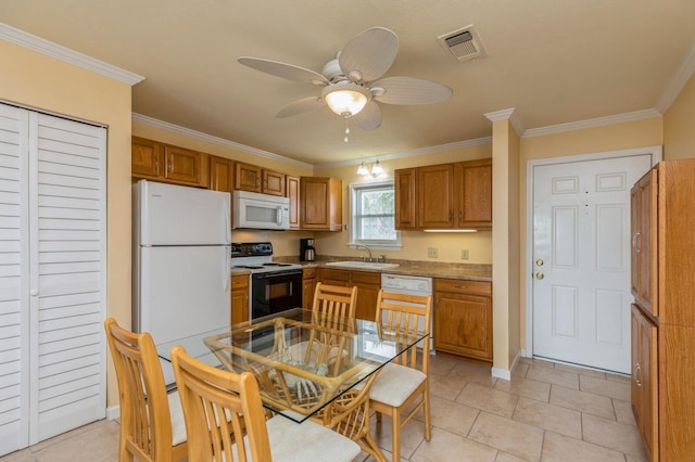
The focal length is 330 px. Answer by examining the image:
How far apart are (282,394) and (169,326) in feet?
5.35

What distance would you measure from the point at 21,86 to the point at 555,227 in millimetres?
4382

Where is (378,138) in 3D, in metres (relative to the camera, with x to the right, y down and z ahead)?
(0.35, -1.06, 3.78)

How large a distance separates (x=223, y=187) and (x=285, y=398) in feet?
8.70

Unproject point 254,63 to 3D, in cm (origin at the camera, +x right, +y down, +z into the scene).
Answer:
(-44, -79, 155)

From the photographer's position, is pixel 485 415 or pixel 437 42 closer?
pixel 437 42

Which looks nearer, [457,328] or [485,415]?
[485,415]

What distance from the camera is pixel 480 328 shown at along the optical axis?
322 cm

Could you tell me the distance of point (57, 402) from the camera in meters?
2.09

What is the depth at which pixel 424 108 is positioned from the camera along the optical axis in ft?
9.53

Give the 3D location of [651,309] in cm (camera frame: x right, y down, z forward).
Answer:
(151, 39, 164)

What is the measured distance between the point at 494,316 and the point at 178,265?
2.83 m

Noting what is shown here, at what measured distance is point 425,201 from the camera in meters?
3.86

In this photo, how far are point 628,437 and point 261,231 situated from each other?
12.9 ft

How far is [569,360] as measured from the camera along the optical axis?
3.33 metres

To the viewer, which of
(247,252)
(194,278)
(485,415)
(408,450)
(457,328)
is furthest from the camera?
(247,252)

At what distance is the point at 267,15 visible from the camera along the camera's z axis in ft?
5.57

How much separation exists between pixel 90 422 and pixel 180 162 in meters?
2.13

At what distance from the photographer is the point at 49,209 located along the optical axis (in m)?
2.05

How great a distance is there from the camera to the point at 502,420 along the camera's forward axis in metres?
2.32

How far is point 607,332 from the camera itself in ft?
10.4

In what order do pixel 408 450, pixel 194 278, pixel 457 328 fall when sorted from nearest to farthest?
pixel 408 450
pixel 194 278
pixel 457 328

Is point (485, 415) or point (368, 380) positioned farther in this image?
point (485, 415)
